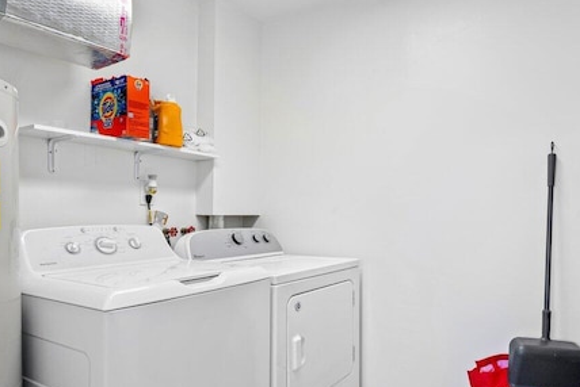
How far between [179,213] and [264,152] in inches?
28.1

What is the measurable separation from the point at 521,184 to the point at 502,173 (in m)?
0.10

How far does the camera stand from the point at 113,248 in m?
1.87

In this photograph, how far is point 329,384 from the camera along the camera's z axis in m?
1.99

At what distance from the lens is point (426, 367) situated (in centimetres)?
212

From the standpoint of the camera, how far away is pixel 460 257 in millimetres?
2058

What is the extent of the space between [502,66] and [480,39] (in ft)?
0.61

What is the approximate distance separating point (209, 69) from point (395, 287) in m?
1.71

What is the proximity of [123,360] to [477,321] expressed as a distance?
5.33 feet

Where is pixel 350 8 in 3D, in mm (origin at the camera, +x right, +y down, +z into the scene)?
(365, -1096, 2533)

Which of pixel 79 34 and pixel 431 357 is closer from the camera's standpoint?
pixel 79 34

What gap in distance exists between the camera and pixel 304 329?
183 cm

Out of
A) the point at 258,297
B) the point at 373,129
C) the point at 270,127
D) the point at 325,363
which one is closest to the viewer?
the point at 258,297

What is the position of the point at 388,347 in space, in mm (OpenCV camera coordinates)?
(552, 863, 2255)

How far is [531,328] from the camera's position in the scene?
6.04 ft

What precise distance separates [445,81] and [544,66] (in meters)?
0.45

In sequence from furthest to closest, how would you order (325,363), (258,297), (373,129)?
(373,129), (325,363), (258,297)

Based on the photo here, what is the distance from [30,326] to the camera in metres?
1.41

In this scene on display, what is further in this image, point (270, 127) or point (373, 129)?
point (270, 127)

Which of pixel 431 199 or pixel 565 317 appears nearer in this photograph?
pixel 565 317

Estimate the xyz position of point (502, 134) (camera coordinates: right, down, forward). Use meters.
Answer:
(1.03, -0.28, 1.99)

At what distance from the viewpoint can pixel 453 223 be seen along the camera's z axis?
2.09 m

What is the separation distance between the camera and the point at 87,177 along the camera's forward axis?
2137mm
